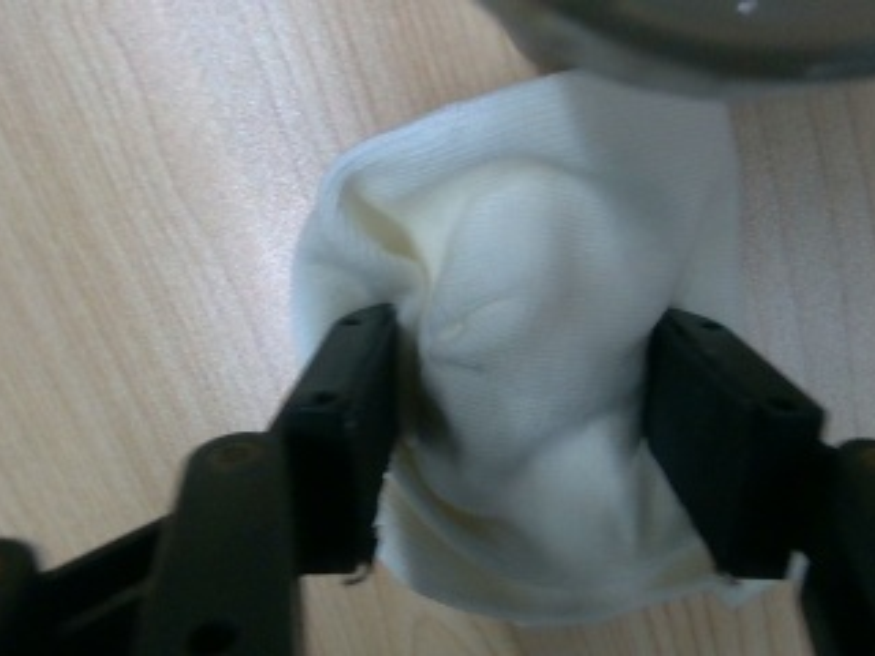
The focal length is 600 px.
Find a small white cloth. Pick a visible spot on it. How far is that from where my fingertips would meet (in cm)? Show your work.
Where the fingertips would meet: pixel (510, 362), depth ≈ 11.2 cm
Small white cloth: pixel (531, 217), depth ≈ 8.1 cm
Ahead = object depth - fingertip depth = 8.1 - 11.2 = -3.1 cm
Right of the fingertips ≈ 0.0 cm
Down from the fingertips ≈ -2.2 cm
Straight-line distance = √(ahead² + right² + down²) = √((-3.1)² + 0.0² + (-2.2)²) = 3.8 cm
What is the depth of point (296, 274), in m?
0.104
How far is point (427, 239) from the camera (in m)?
0.087
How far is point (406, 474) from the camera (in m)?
0.095
